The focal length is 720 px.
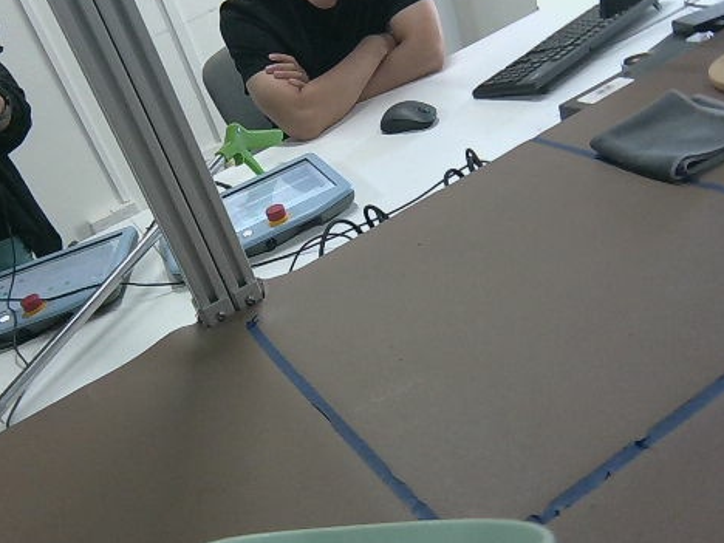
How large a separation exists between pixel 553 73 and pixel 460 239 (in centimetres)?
65.9

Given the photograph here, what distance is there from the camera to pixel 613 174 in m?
0.727

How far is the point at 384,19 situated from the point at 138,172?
1.028 metres

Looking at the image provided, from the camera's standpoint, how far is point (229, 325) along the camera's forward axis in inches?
27.17

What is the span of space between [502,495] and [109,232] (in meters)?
1.018

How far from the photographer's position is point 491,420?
1.612 feet

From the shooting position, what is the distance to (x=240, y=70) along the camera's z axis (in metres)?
1.477

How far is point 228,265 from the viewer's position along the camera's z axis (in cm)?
67.7

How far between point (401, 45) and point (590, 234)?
3.120 feet

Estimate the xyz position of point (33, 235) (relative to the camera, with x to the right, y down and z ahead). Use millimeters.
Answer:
(-705, -77, 1507)

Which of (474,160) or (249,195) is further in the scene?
(249,195)

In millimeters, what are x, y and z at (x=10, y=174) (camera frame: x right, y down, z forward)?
(-748, -208, 1492)

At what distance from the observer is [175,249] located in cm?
64.5

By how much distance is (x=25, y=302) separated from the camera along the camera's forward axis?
1035 mm

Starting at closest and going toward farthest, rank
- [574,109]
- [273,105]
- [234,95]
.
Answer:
[574,109], [273,105], [234,95]

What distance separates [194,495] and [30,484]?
0.164m

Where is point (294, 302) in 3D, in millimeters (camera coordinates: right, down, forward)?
(-65, 30, 694)

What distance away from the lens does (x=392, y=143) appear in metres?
1.261

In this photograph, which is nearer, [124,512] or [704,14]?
[124,512]

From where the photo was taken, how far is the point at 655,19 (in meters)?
1.359

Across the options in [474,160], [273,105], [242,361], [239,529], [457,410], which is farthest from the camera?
[273,105]

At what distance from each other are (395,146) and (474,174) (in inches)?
17.45

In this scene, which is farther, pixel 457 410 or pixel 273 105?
pixel 273 105
